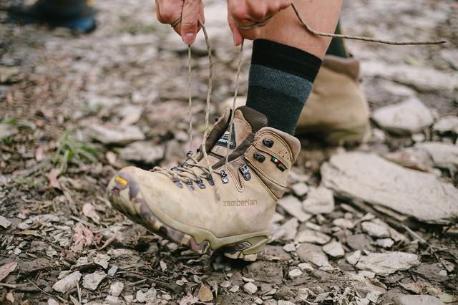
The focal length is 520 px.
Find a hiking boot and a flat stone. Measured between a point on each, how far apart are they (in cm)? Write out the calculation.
Hiking boot: at (216, 197), depth ≈ 84.0 cm
Flat stone: at (387, 262), depth ≈ 92.6 cm
Offset in the image plane ≈ 32.6 cm
Depth offset = 92.6 − 84.0 = 8.6 cm
Total distance = √(offset in the image plane² + depth offset²) = √(32.6² + 8.6²) = 33.7 cm
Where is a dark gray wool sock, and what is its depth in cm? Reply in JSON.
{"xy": [280, 82], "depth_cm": 88.9}
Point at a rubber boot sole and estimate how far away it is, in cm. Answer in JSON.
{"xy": [177, 230], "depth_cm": 79.4}
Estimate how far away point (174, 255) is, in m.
0.916
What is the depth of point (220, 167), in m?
0.872
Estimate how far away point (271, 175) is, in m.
0.887
